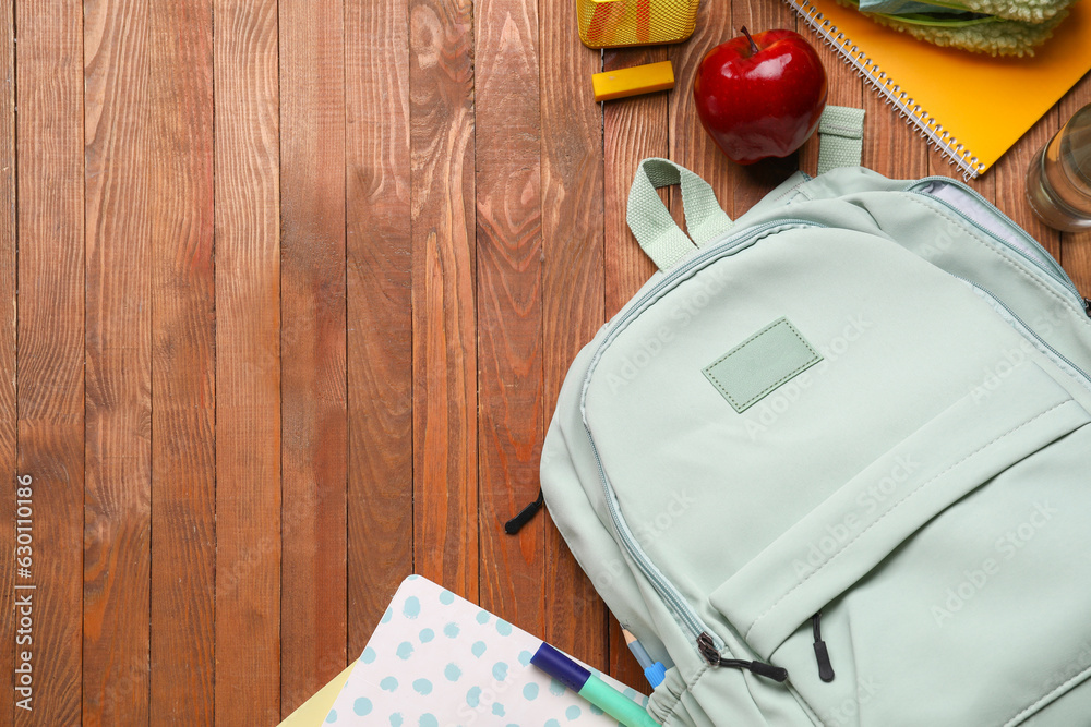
Width-wise, the red apple comes in at 0.08 metres.
The maximum extent of the rectangular label patch on backpack is roughly 0.06 metres.
Judging by eye, the red apple is 0.53 metres from the camera.
